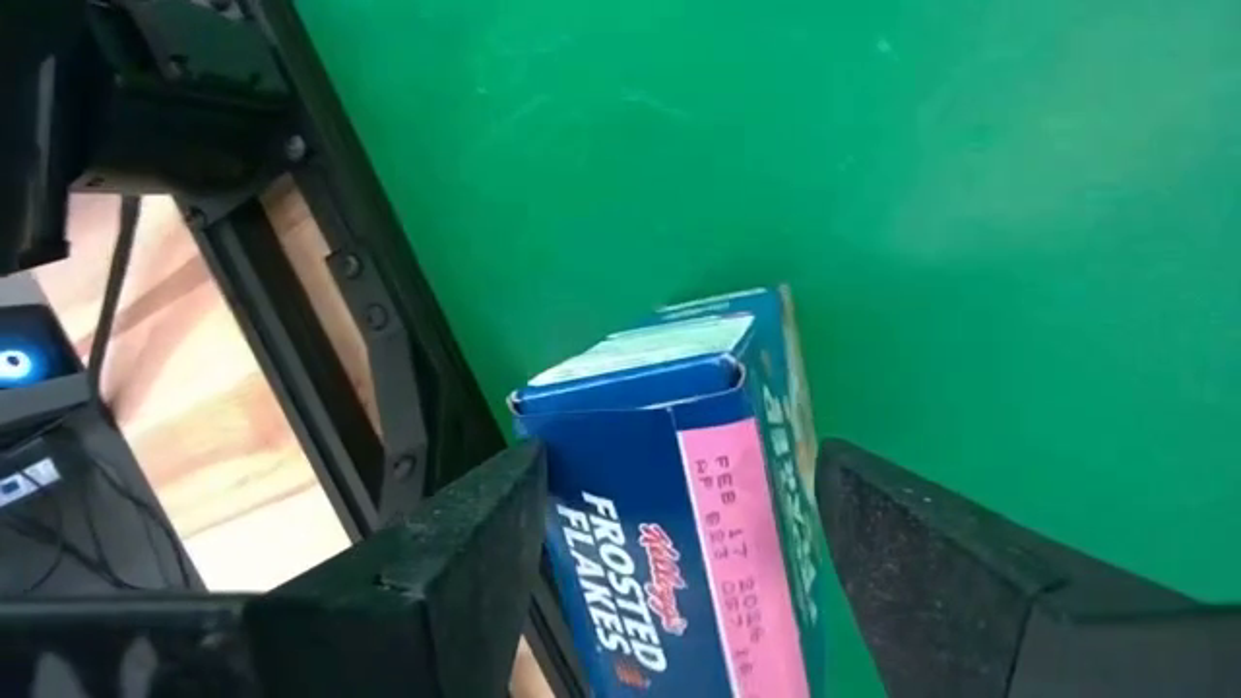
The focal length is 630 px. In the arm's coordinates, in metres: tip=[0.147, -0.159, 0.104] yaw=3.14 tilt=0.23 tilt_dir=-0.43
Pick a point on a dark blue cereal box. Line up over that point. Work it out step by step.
Dark blue cereal box: pixel (650, 415)
Spot straight below the gripper: (684, 464)
Error right in the image ≈ -0.003 m
Error up in the image ≈ 0.014 m
Image right, in the arm's axes = (cos(yaw), sin(yaw)) = (cos(3.14), sin(3.14)) = (-1.000, 0.002)
Image up, in the arm's axes = (-sin(yaw), cos(yaw)) = (-0.002, -1.000)
Move = error right × image right + error up × image up = -0.003 × (-1.000, 0.002) + 0.014 × (-0.002, -1.000) = (0.003, -0.014) m
Goal = tip + move = (0.147, -0.159) + (0.003, -0.014) = (0.150, -0.173) m
Distance to move = √(0.003² + (-0.014)²) = 0.014 m
Lined up to begin with (within 0.02 m)? 0.014 < 0.02, so yes
